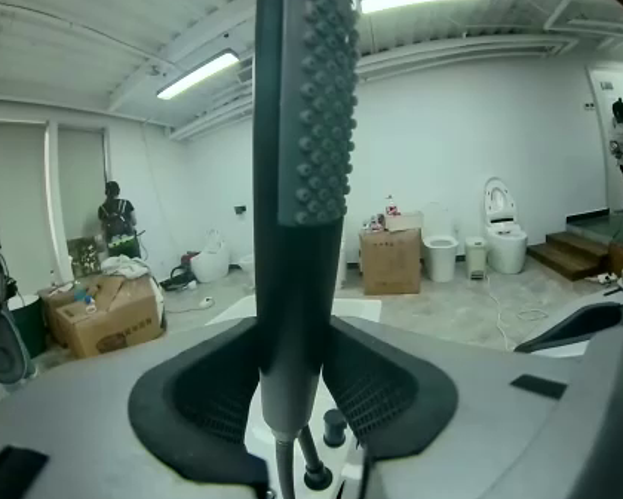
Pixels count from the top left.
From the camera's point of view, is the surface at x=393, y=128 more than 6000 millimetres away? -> nope
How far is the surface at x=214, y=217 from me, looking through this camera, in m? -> around 5.249 metres
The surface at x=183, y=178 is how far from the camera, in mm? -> around 5000 millimetres
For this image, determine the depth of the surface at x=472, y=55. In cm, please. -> around 248.2 centimetres
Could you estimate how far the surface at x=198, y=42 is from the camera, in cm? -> around 193.8 centimetres
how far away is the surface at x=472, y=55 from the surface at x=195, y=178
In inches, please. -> around 260.3 inches
